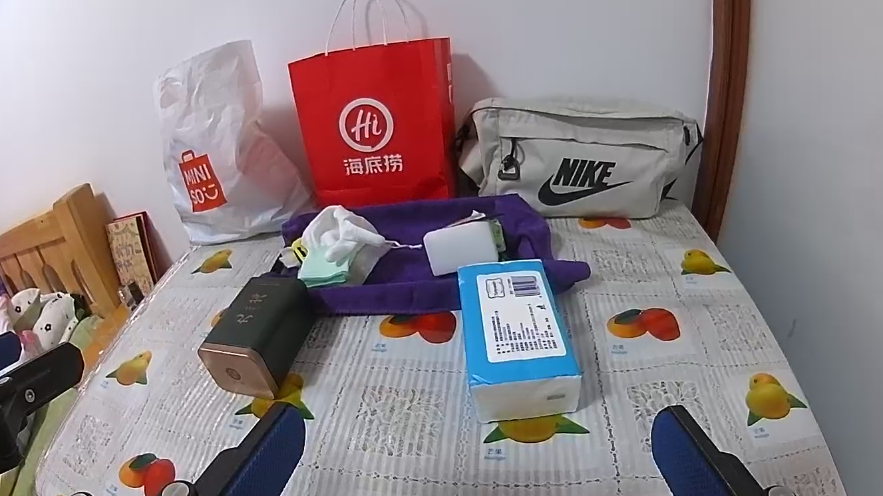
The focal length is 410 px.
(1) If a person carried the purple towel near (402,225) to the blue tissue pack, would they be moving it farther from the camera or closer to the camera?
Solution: Closer.
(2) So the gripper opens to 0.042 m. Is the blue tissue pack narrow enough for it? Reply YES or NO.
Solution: NO.
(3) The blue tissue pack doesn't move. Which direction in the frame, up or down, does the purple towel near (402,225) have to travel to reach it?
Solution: Down.
